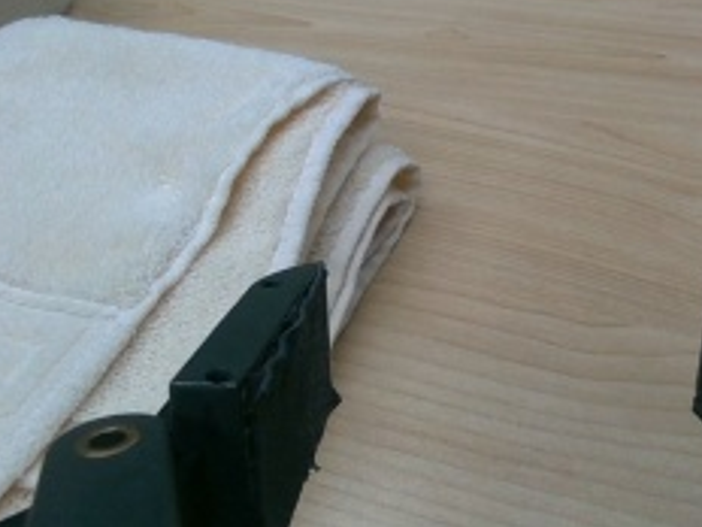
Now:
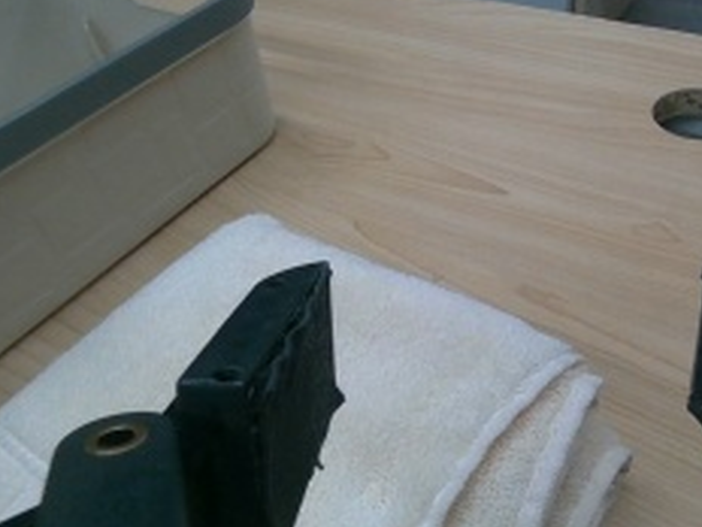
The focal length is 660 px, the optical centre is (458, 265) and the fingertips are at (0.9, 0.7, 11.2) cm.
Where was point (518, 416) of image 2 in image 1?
[293, 113]
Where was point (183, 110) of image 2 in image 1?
out of view
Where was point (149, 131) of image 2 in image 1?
out of view
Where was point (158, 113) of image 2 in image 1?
out of view
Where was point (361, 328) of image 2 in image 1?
[146, 76]
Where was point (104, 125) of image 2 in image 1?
out of view
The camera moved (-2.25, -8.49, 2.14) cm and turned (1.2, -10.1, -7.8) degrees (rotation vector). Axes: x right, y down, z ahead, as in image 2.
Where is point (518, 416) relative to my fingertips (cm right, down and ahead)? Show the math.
Same point in image 1: (293, 113)
Lens distortion: small
Without the rotation = (293, 113) rotated by (-1.2, 10.1, 7.8) degrees = (433, 119)
Shift in y = 119 - 416 = -297 px
Pixels from centre = 119 - 265 = -146 px
Depth = (focal length · move down - pixels from centre · move ahead) / shift = (660 · (-8.49) - (-146) · 2.14) / (-297) = (-5603.4 - (-312.44)) / (-297) = -5290.96 / (-297) = 17.8 cm
Right of the camera = (x - centre x) · depth / focal length = (518 - 458) · 17.8 / 660 = 1.6 cm
Down from the camera = (y - centre y) · depth / focal length = (416 - 265) · 17.8 / 660 = 4.1 cm
From the fingertips = (right, down, depth) - fingertips = (1.6, 4.1, 17.8) - (0.9, 0.7, 11.2) = (0.7, 3.4, 6.6) cm
Between the fingers? no
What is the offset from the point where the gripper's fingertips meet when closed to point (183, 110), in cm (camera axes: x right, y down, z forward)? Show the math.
Same point in image 1: out of view, so can't triangulate
Estimated depth ≈ 30.8 cm
Right of the camera = (x - centre x) · depth / focal length = (183 - 458) · 30.8 / 660 = -12.8 cm
Down from the camera = (y - centre y) · depth / focal length = (110 - 265) · 30.8 / 660 = -7.2 cm
From the fingertips = (right, down, depth) - fingertips = (-12.8, -7.2, 30.8) - (0.9, 0.7, 11.2) = (-13.7, -7.9, 19.6) cm
Between the fingers? no
